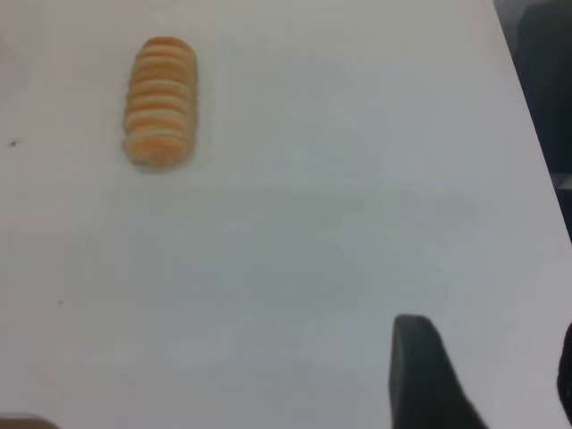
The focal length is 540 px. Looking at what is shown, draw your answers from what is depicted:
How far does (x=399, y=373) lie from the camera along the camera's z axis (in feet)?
0.357

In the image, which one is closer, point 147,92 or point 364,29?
point 147,92

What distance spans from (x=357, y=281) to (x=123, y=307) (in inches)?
7.63

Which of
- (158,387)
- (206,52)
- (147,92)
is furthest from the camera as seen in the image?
(206,52)

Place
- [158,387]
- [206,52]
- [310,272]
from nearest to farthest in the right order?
[158,387] < [310,272] < [206,52]

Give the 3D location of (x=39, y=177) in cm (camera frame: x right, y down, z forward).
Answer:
(-21.9, -3.8, 49.7)

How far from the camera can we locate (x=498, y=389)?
42.5 centimetres

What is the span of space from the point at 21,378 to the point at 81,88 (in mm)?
290

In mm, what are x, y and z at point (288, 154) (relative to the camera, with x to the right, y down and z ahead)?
(7, -63, 528)

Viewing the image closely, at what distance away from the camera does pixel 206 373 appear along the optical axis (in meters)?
0.417

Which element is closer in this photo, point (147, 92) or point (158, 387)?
point (158, 387)

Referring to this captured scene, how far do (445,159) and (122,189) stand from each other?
0.309 metres

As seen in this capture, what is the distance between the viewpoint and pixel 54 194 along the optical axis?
0.489 m

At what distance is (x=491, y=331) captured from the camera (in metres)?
0.448

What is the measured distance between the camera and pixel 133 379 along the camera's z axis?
41.2 centimetres

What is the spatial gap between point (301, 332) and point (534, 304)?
0.654 ft

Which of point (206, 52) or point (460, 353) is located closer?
point (460, 353)

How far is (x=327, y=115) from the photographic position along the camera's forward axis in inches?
21.89

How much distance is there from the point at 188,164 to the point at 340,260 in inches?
6.73

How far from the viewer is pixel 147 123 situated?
0.486 metres

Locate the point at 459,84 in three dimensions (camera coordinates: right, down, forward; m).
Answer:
(0.192, -0.145, 0.589)

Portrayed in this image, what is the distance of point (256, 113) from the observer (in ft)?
1.812

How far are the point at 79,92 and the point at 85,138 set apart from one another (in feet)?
0.199
